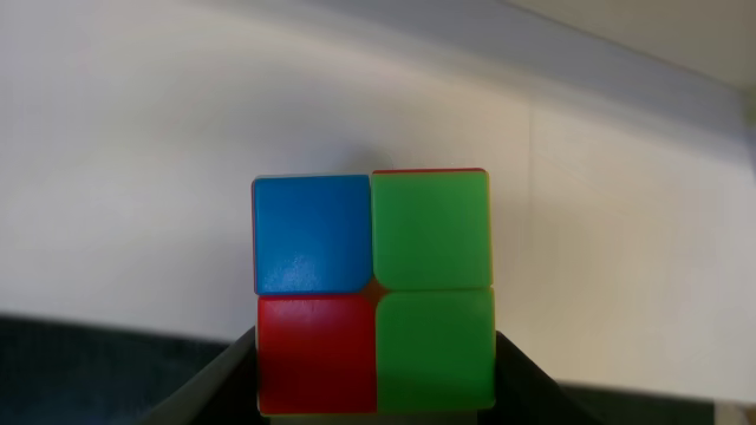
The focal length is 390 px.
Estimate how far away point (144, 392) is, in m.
0.133
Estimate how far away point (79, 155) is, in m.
0.143
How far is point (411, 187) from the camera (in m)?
0.078
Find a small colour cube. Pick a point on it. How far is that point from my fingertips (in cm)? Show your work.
Where the fingertips would meet: at (377, 335), depth: about 9.9 cm
Small colour cube: at (311, 210), depth: about 7.9 cm
Ahead = object depth - fingertip depth = 7.9 - 9.9 = -2.0 cm
Right of the fingertips: about -1.3 cm
Down from the fingertips: about -3.2 cm
Total distance = sqrt(ahead^2 + right^2 + down^2) = sqrt((-2.0)^2 + (-1.3)^2 + (-3.2)^2) = 4.0 cm
